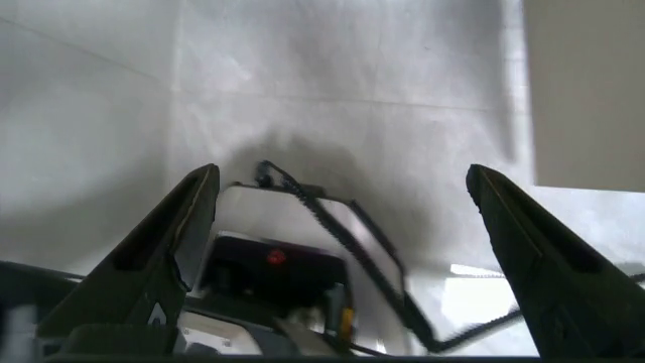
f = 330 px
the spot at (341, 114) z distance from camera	81.4 cm
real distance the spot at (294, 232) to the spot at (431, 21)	57.8 cm
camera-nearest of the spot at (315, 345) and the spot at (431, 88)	the spot at (315, 345)
